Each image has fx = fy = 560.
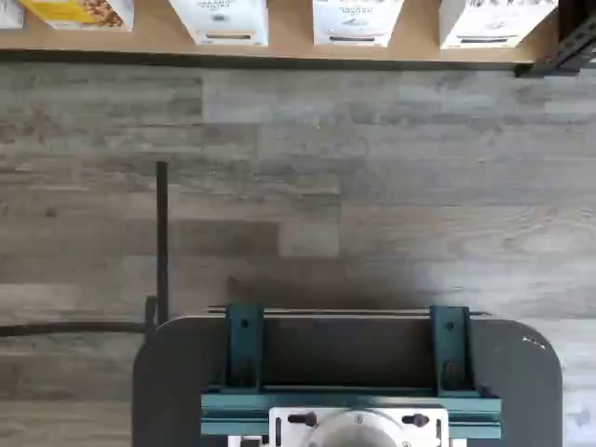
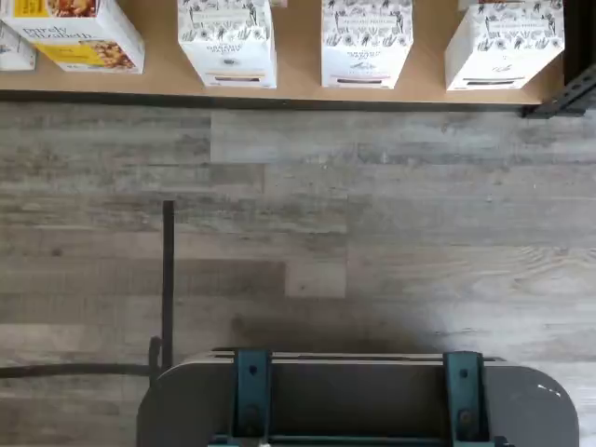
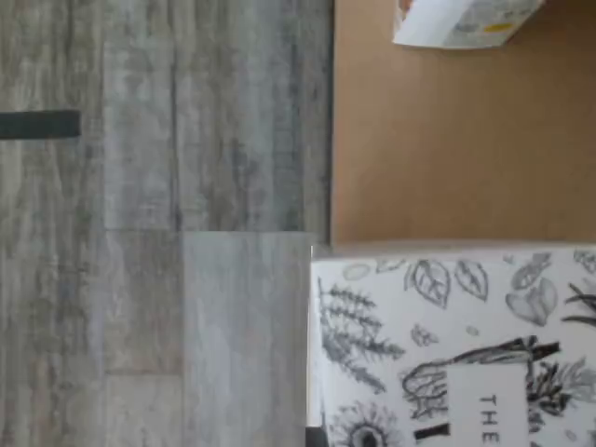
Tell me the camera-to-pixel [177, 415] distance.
Roughly 382 millimeters.
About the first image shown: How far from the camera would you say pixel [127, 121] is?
Roughly 1003 millimeters.
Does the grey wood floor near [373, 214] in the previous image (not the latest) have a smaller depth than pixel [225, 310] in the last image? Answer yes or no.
No.
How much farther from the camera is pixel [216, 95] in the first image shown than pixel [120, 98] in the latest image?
619 millimeters.
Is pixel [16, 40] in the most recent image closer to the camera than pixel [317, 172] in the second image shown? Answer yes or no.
Yes.
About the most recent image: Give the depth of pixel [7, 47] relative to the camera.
Roughly 382 millimeters.
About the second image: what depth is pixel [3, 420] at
Roughly 969 millimeters.
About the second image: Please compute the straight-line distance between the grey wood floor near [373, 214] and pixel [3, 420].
Roughly 731 millimeters.
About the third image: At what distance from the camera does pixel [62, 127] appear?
Roughly 381 millimeters.
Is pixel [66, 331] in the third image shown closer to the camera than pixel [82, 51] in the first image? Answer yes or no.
Yes.
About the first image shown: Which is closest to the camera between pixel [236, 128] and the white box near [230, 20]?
The white box near [230, 20].
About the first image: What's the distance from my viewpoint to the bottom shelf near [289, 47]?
Roughly 926 millimeters.
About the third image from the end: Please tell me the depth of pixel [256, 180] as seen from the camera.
Roughly 996 millimeters.
